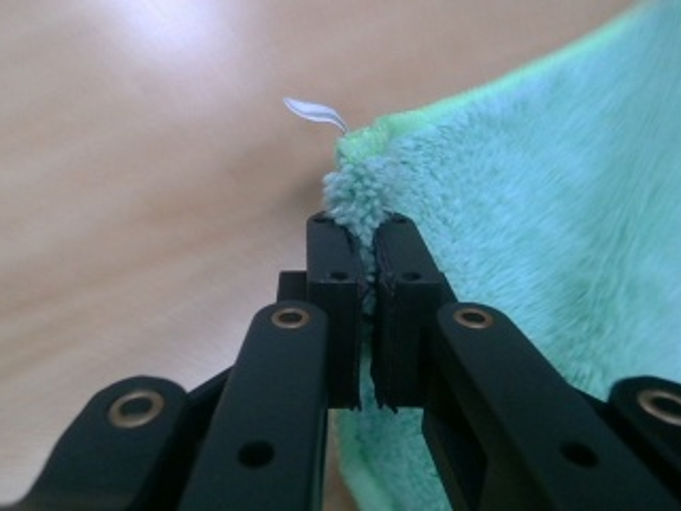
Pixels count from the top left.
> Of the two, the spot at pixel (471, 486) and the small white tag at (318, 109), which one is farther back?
The small white tag at (318, 109).
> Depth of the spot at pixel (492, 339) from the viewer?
72 mm.
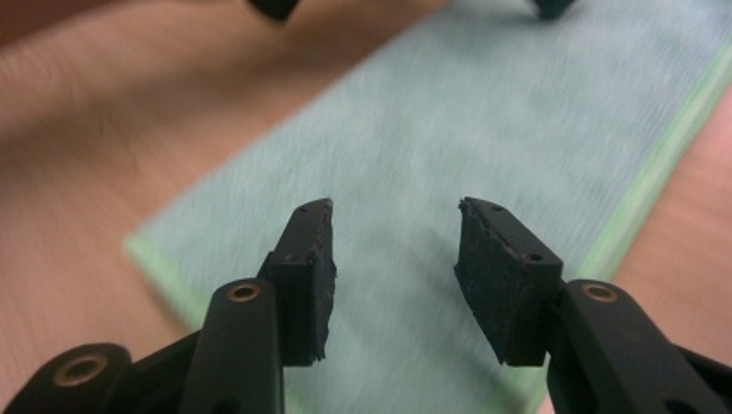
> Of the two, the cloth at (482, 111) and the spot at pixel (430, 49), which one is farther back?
The spot at pixel (430, 49).
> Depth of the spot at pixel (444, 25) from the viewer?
198 mm.
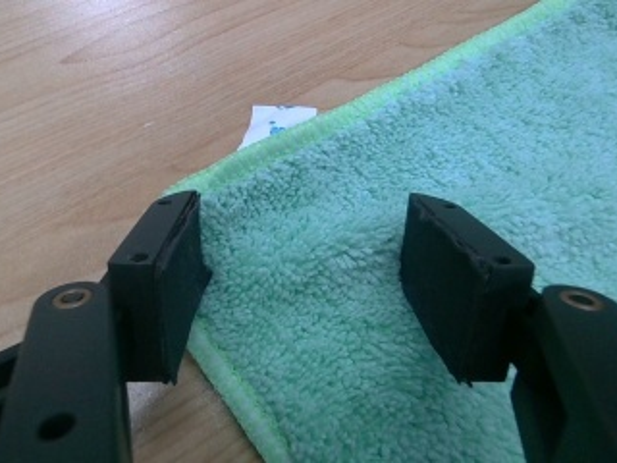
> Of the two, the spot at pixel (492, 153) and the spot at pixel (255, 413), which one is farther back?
The spot at pixel (492, 153).
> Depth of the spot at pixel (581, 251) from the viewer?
110 mm.
